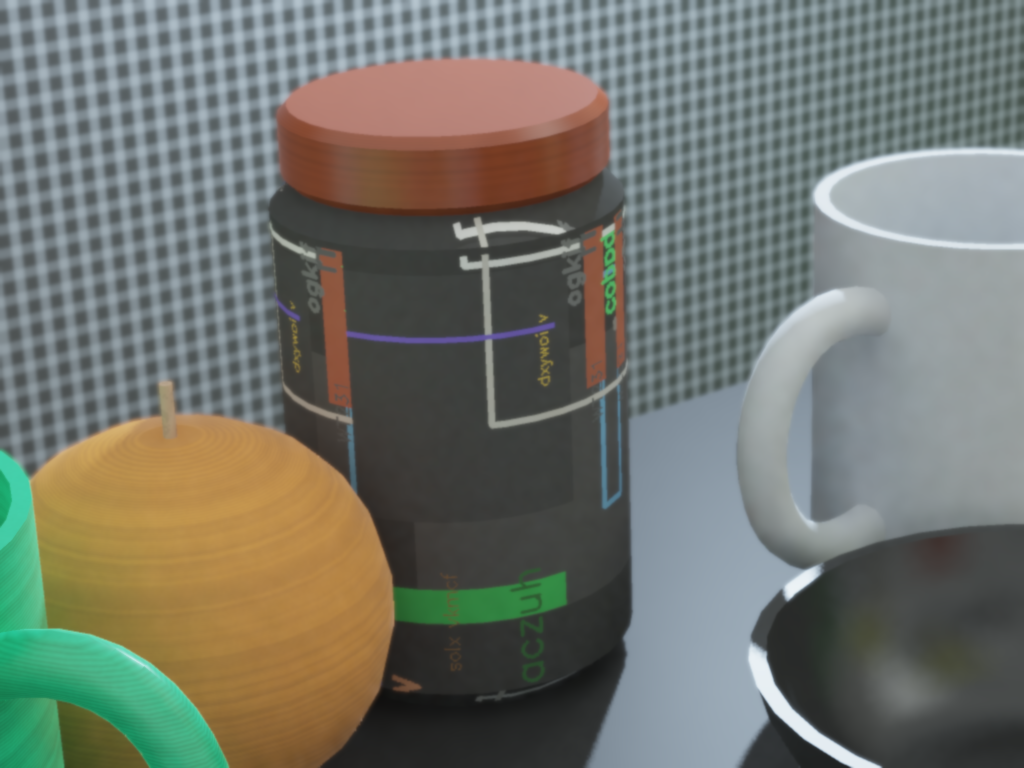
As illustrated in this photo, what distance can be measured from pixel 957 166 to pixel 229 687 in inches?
8.48

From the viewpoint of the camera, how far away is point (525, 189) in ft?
1.423

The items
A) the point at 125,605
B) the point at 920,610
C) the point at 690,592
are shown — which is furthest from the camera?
the point at 690,592

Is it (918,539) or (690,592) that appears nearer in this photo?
(918,539)

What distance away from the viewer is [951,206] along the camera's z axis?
52.7 cm

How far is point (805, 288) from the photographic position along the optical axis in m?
1.070

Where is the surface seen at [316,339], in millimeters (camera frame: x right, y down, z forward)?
(-37, -8, 448)

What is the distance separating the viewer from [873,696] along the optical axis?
0.447m

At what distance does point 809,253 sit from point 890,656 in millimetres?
624

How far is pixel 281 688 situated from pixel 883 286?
5.91 inches

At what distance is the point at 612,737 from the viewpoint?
1.503ft

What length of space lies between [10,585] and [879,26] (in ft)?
2.528

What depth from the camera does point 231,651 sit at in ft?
1.315

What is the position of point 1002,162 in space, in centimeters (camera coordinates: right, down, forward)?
(10.8, -4.9, 52.2)

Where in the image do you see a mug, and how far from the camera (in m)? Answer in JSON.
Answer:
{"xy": [898, 360], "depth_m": 0.476}

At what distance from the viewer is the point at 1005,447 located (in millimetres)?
474

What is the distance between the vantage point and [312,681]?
41.0 centimetres

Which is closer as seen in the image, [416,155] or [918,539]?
[416,155]
